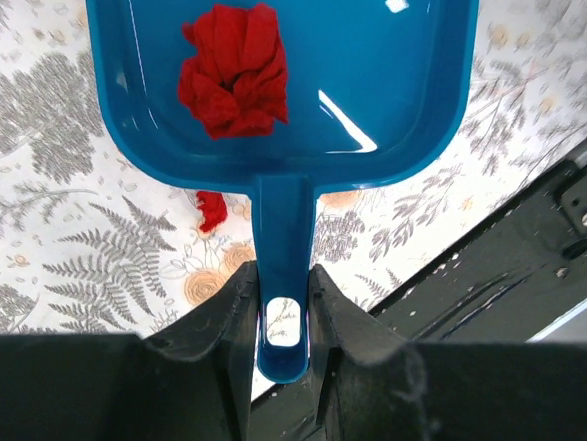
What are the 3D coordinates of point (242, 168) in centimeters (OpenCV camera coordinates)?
(-1.8, -1.8, 13.6)

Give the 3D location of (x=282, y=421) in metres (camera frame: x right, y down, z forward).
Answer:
(-0.011, 0.199, 0.385)

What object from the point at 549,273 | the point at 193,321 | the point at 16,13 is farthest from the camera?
the point at 549,273

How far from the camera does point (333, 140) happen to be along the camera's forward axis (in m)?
0.141

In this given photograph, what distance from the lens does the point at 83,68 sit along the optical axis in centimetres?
28.4

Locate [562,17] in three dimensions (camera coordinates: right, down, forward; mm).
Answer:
(201, -152, 292)

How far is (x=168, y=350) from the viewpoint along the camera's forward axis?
67 mm

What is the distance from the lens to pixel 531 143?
1.044 feet

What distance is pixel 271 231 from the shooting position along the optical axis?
0.130 meters

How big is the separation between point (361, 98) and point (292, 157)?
1.25 inches

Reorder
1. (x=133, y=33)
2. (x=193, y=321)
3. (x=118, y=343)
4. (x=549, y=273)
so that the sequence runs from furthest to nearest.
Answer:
(x=549, y=273) > (x=133, y=33) > (x=193, y=321) > (x=118, y=343)

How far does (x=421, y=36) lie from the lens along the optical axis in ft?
0.433

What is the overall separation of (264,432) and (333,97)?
360mm

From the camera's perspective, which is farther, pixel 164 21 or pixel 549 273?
pixel 549 273

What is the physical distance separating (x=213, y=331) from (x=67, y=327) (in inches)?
13.05

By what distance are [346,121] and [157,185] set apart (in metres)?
0.216

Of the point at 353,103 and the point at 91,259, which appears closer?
the point at 353,103

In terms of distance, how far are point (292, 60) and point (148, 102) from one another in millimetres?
52

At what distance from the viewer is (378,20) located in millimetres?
131

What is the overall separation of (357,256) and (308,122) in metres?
0.216

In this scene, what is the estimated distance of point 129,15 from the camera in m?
0.127

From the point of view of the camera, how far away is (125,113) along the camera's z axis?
0.415 ft

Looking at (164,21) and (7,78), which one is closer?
(164,21)
